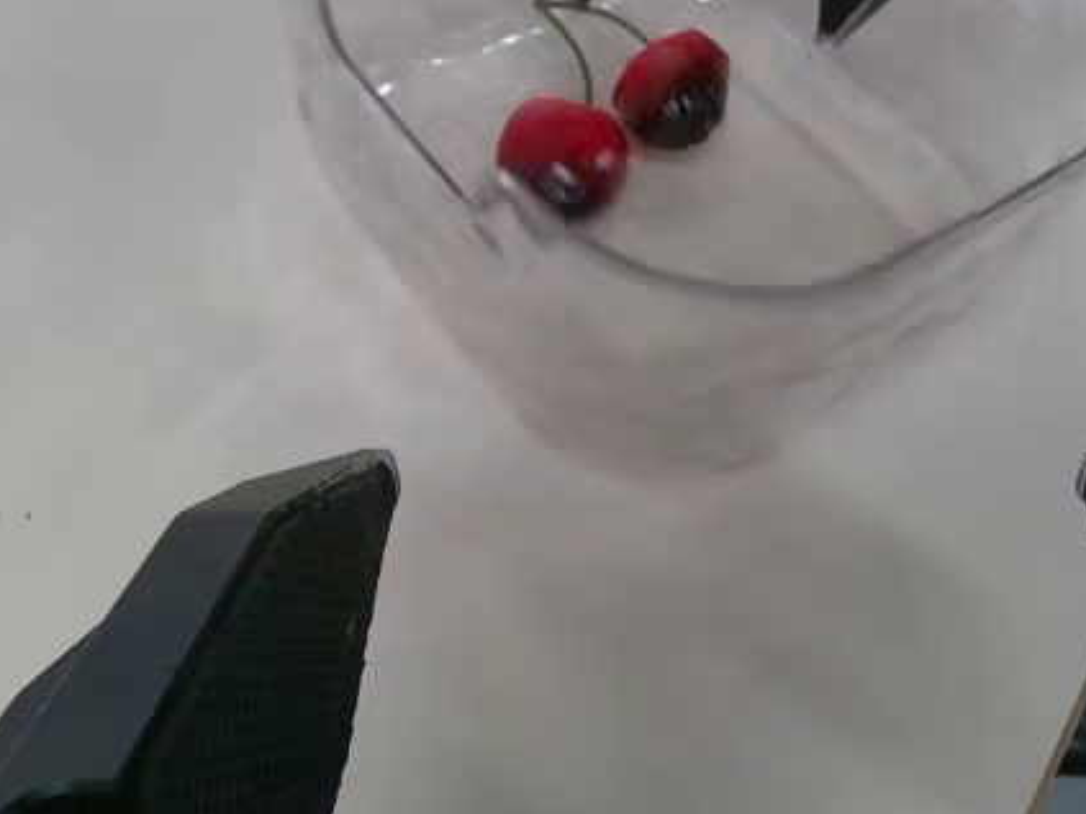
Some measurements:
the cherry seen at 563,150 how wide
I need it in inches. 1.2 inches
How far away does the cherry seen at 563,150 sit from the point where this was shot? I need it in inches. 9.1 inches
